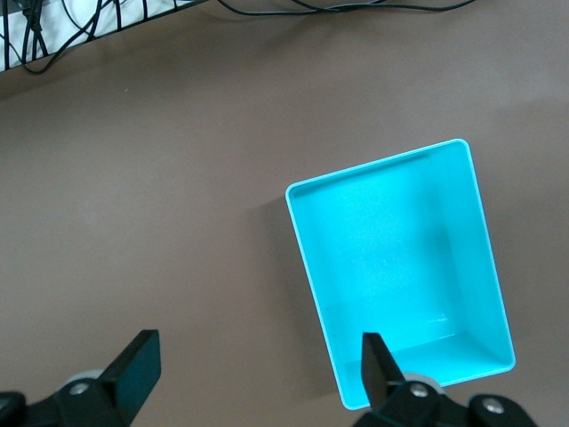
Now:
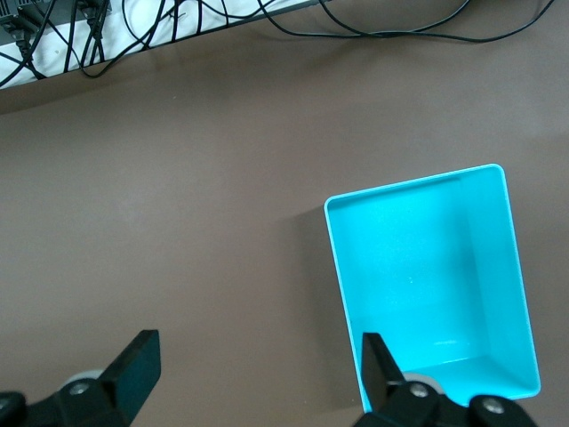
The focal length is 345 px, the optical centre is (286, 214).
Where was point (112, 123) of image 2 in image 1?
[63, 121]
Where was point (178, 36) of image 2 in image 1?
[124, 24]
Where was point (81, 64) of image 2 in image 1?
[22, 60]
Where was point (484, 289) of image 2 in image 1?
[459, 267]
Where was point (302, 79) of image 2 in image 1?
[259, 62]
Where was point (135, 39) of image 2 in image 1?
[78, 29]
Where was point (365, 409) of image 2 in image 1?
[345, 398]
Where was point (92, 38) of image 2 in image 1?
[31, 31]
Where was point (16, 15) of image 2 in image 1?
out of view
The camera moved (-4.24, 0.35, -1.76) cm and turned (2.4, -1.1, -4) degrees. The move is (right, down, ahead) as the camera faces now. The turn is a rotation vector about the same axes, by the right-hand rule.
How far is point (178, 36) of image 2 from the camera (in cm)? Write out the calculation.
In image 1: (124, 24)
Lens distortion: small
Without the rotation = (124, 24) rotated by (-2.4, 1.1, 4) degrees = (148, 34)
Disparity in x = 148 - 178 = -30 px
Pixels from centre = 148 - 286 = -138 px
Depth = (focal length * move right - pixels from centre * move ahead) / disparity = (345 * (-4.24) - (-138) * (-1.76)) / (-30) = (-1462.8 - 242.88) / (-30) = -1705.68 / (-30) = 56.9 cm
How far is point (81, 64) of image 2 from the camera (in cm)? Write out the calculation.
In image 1: (22, 60)
Lens distortion: small
Without the rotation = (22, 60) rotated by (-2.4, 1.1, 4) degrees = (48, 62)
Disparity in x = 48 - 81 = -33 px
Pixels from centre = 48 - 286 = -238 px
Depth = (focal length * move right - pixels from centre * move ahead) / disparity = (345 * (-4.24) - (-238) * (-1.76)) / (-33) = (-1462.8 - 418.88) / (-33) = -1881.68 / (-33) = 57.0 cm
